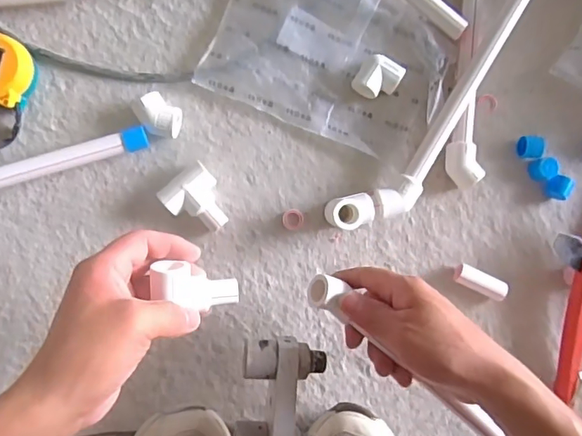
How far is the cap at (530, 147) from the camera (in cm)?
52.8
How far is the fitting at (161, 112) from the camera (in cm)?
49.0
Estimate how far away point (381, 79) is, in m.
0.49
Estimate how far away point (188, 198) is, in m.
0.48
